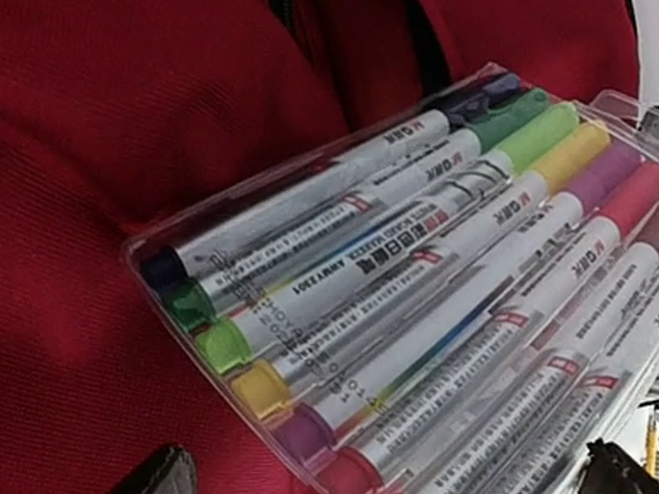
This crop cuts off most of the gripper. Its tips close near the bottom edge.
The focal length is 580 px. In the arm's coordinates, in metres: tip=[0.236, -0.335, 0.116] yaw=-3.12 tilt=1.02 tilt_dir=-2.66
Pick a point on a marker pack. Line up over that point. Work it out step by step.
Marker pack: pixel (436, 304)
Going straight down, the gripper lands at: (358, 458)
Error right in the picture ≈ 0.032 m
Error up in the picture ≈ 0.022 m
Picture right, in the arm's axes = (cos(yaw), sin(yaw)) = (cos(-3.12), sin(-3.12)) = (-1.000, -0.022)
Picture up, in the arm's axes = (-sin(yaw), cos(yaw)) = (0.022, -1.000)
Move = error right * picture right + error up * picture up = 0.032 * (-1.000, -0.022) + 0.022 * (0.022, -1.000) = (-0.032, -0.023) m
Goal = tip + move = (0.236, -0.335) + (-0.032, -0.023) = (0.204, -0.358) m
Distance to move = sqrt((-0.032)^2 + (-0.023)^2) = 0.039 m
Already lined up (within 0.02 m)? 0.039 >= 0.02, so no
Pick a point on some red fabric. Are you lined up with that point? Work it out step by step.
Red fabric: pixel (80, 65)
Going straight down, the gripper lands at: (358, 458)
Error right in the picture ≈ -0.026 m
Error up in the picture ≈ 0.074 m
Picture right, in the arm's axes = (cos(yaw), sin(yaw)) = (cos(-3.12), sin(-3.12)) = (-1.000, -0.022)
Picture up, in the arm's axes = (-sin(yaw), cos(yaw)) = (0.022, -1.000)
Move = error right * picture right + error up * picture up = -0.026 * (-1.000, -0.022) + 0.074 * (0.022, -1.000) = (0.028, -0.073) m
Goal = tip + move = (0.236, -0.335) + (0.028, -0.073) = (0.264, -0.408) m
Distance to move = sqrt(0.028^2 + (-0.073)^2) = 0.078 m
Lined up (within 0.02 m)? 0.078 >= 0.02, so no
